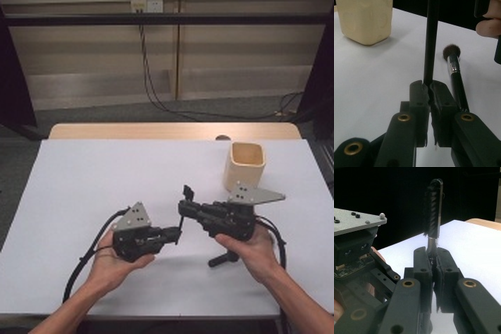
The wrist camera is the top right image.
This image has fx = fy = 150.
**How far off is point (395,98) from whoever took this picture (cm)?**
20.5 centimetres

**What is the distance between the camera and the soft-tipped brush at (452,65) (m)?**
0.260 metres

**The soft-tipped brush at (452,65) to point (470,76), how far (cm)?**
4.0 centimetres

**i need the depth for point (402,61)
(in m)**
0.276 metres

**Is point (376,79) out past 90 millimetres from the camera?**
yep

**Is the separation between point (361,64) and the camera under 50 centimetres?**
yep

